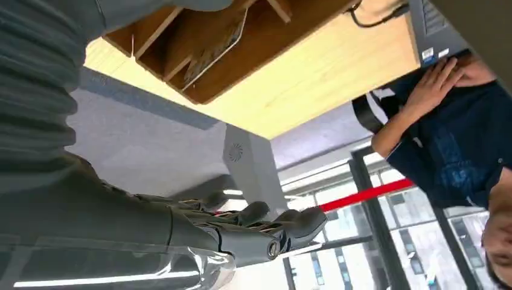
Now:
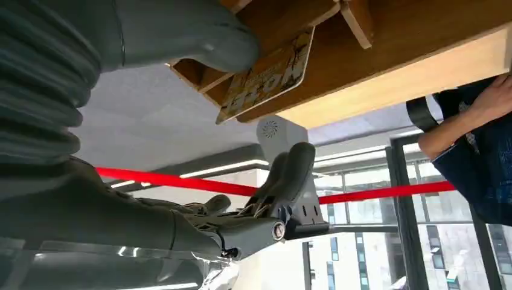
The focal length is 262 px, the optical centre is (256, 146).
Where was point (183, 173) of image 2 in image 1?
hidden
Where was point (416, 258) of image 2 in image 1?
[396, 267]
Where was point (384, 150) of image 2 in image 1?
[347, 163]
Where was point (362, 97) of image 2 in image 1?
[311, 100]
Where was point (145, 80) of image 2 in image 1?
[104, 121]
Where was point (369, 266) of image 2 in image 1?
[354, 285]
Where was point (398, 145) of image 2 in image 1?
[359, 157]
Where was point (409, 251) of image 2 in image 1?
[388, 261]
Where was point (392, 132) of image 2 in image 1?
[351, 146]
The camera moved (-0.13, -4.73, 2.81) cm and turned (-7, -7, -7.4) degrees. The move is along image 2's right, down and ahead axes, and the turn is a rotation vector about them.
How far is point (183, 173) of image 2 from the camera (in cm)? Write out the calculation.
Same point in image 1: hidden, so can't triangulate
Estimated depth: about 403.0 cm
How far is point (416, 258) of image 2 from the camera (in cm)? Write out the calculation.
Same point in image 1: (396, 267)
Lens distortion: small
Corrected for the turn = (396, 267) rotated by (7, 7, 7.4) degrees = (416, 256)
Shift in y = 256 - 258 = -2 px, too small to triangulate
Estimated depth: about 276.0 cm
